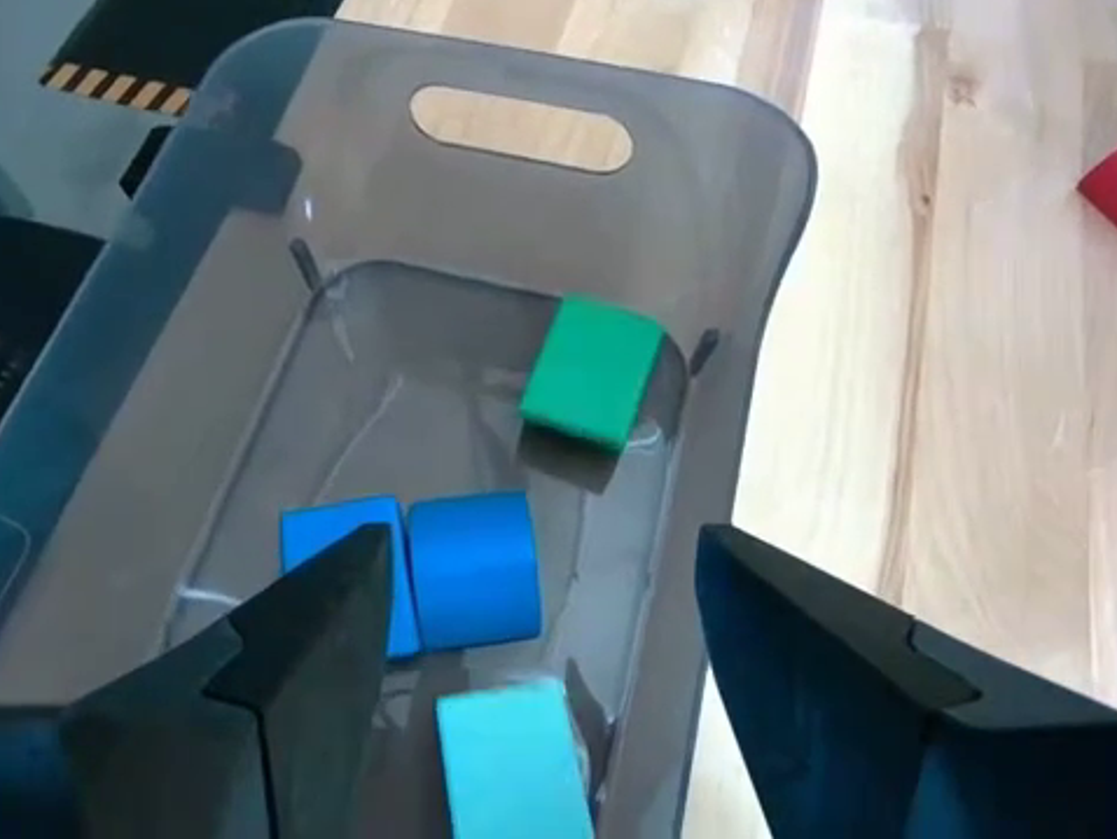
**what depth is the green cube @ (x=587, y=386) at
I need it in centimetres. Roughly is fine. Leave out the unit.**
20

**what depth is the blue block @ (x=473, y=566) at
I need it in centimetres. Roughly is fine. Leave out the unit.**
18

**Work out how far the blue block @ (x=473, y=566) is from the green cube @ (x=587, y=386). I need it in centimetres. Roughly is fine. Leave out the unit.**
6

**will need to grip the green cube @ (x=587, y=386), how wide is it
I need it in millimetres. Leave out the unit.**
29

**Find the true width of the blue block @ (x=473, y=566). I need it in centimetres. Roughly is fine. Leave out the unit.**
3

